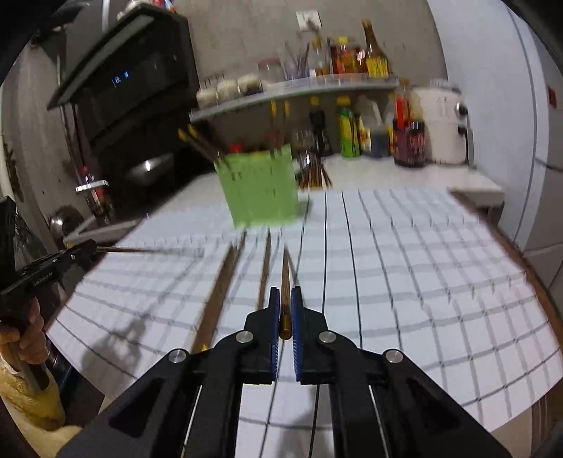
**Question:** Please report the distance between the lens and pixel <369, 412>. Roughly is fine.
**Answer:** 40 millimetres.

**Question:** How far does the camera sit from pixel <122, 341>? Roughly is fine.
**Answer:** 225 millimetres.

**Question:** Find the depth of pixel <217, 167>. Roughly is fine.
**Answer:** 377 millimetres.

